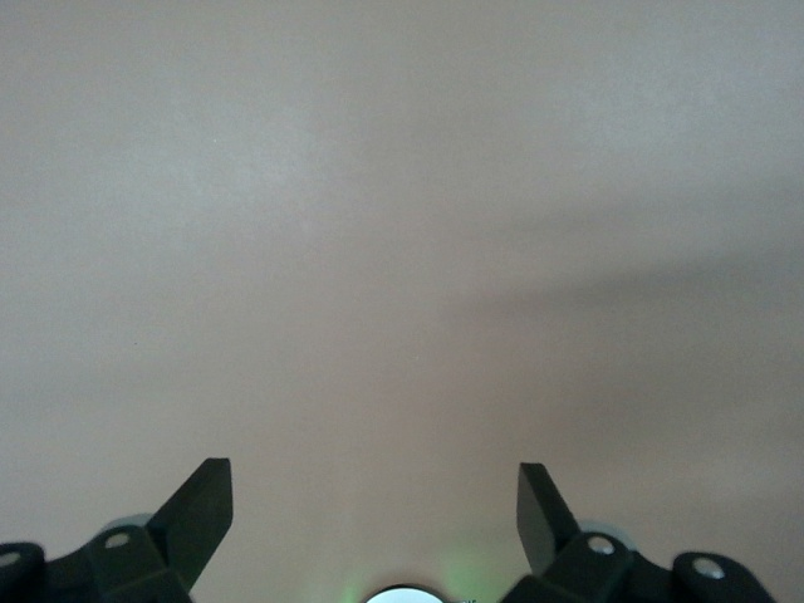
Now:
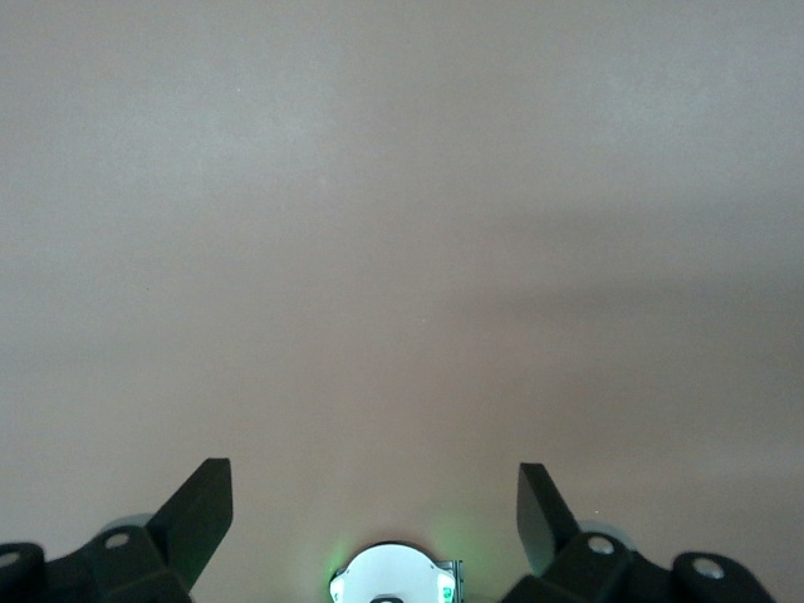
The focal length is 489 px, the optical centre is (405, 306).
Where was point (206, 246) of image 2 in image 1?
[193, 298]
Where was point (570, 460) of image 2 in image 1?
[579, 488]
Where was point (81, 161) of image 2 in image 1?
[62, 222]
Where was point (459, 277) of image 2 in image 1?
[450, 310]
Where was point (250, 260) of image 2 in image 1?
[238, 309]
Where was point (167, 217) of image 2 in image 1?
[152, 272]
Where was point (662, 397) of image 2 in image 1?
[668, 418]
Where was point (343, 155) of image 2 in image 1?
[324, 197]
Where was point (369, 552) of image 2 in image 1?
[380, 596]
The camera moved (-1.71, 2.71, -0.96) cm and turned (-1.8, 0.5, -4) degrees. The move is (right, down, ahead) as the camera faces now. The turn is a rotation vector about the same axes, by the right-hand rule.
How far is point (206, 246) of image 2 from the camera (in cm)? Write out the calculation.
Match in image 1: (193, 298)
Lens distortion: small
With the camera's turn undone = (193, 298) rotated by (1.8, -0.5, 4) degrees = (189, 268)
Disparity in y = 268 − 246 = 22 px
Pixels from centre = 268 − 306 = -38 px
Depth = (focal length × move down − pixels from centre × move ahead) / disparity = (489 × 2.71 − (-38) × (-0.96)) / 22 = (1325.19 − 36.48) / 22 = 1288.71 / 22 = 58.6 cm
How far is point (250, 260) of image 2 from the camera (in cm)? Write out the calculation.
Match in image 1: (238, 309)
Lens distortion: small
With the camera's turn undone = (238, 309) rotated by (1.8, -0.5, 4) degrees = (234, 282)
Disparity in y = 282 − 260 = 22 px
Pixels from centre = 282 − 306 = -24 px
Depth = (focal length × move down − pixels from centre × move ahead) / disparity = (489 × 2.71 − (-24) × (-0.96)) / 22 = (1325.19 − 23.04) / 22 = 1302.15 / 22 = 59.2 cm
